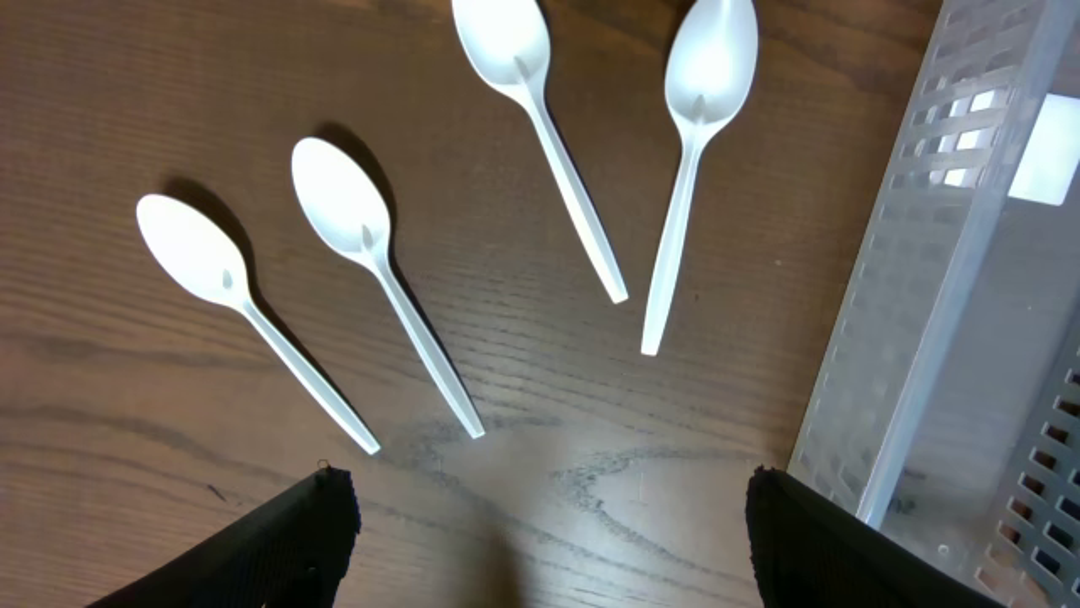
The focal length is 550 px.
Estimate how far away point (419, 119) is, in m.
0.260
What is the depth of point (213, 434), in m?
0.301
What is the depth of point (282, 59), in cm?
25.8
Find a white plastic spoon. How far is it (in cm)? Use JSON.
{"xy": [196, 252], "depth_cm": 27.0}
